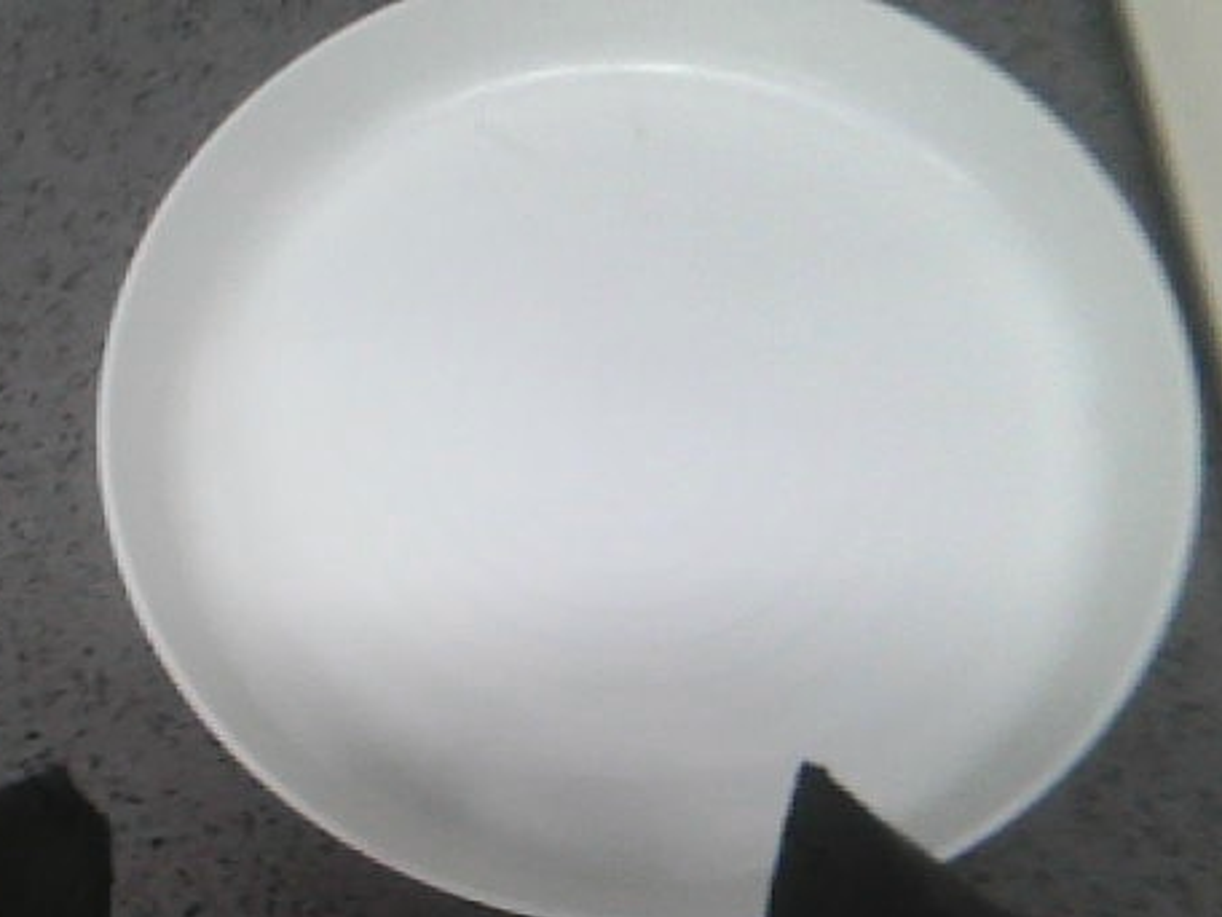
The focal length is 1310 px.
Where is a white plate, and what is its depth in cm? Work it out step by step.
Pixel: (647, 454)
Opposite edges: (97, 466), (1199, 466)
Apparent span = 1199 - 97 = 1102 px
Physical span ~ 19.1 cm
Depth = focal length * physical span / apparent span = 1310 * 19.1 / 1102 = 22.7 cm
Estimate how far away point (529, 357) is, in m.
0.254
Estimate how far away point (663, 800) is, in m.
0.221
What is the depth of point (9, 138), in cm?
28.8
